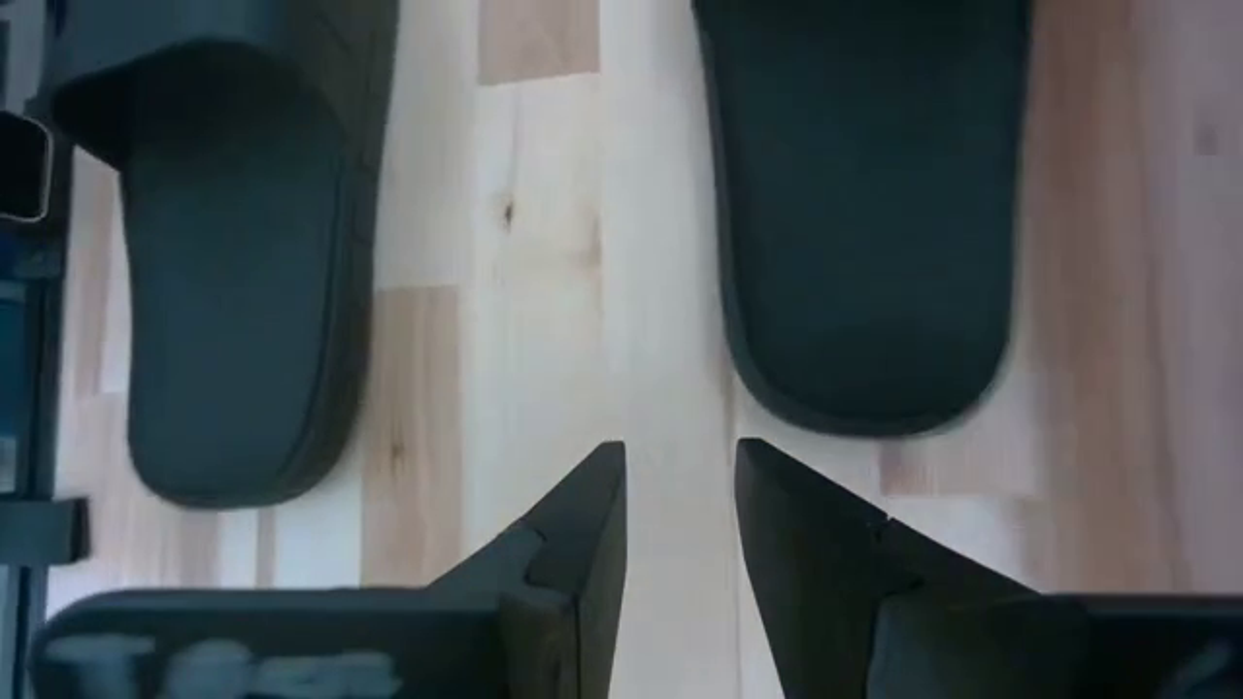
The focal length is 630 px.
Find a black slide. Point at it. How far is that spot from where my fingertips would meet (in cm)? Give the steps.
Where the fingertips would meet: at (685, 459), depth: about 10.9 cm
Black slide: at (869, 88), depth: about 17.7 cm
Ahead = object depth - fingertip depth = 17.7 - 10.9 = 6.8 cm
Right of the fingertips: about 5.9 cm
Down from the fingertips: about -9.3 cm
Distance = sqrt(ahead^2 + right^2 + down^2) = sqrt(6.8^2 + 5.9^2 + (-9.3)^2) = 12.9 cm
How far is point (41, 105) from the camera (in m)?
0.254
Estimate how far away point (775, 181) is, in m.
0.182
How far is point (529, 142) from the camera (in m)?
0.229
